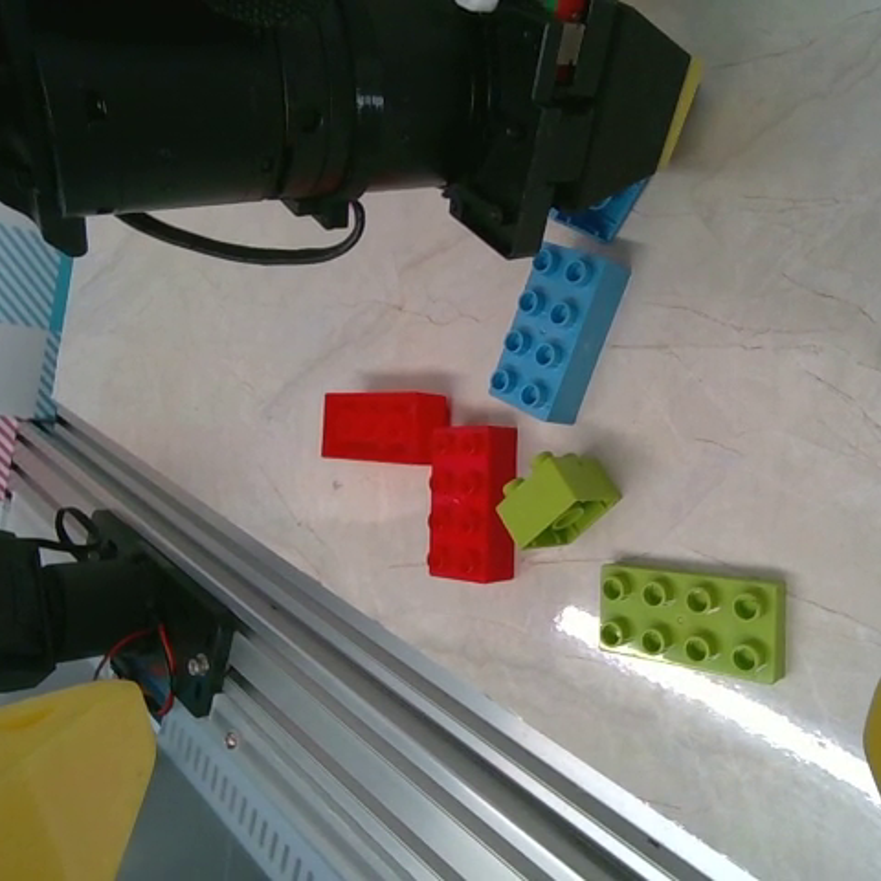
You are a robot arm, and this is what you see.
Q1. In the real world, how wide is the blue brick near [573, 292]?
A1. 35 mm.

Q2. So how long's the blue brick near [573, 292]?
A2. 62 mm.

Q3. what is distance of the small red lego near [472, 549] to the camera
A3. 293 mm.

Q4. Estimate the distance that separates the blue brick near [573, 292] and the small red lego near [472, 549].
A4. 109 mm.

